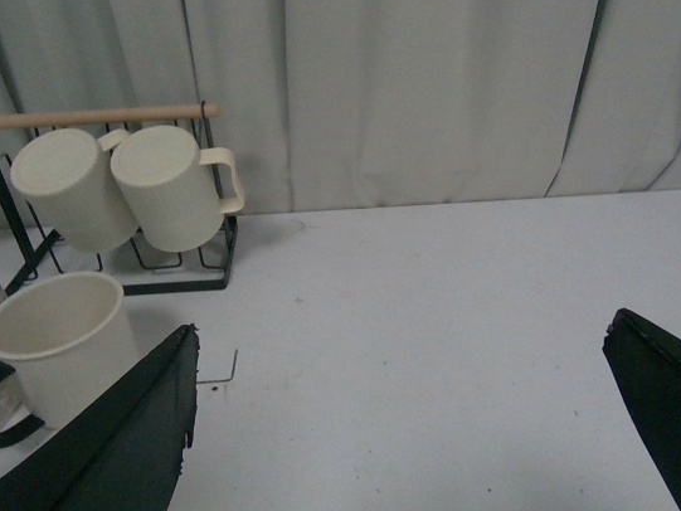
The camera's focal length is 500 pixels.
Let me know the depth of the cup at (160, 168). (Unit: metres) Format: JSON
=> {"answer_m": 0.428}
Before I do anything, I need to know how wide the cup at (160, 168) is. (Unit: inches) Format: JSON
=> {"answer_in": 3.9}
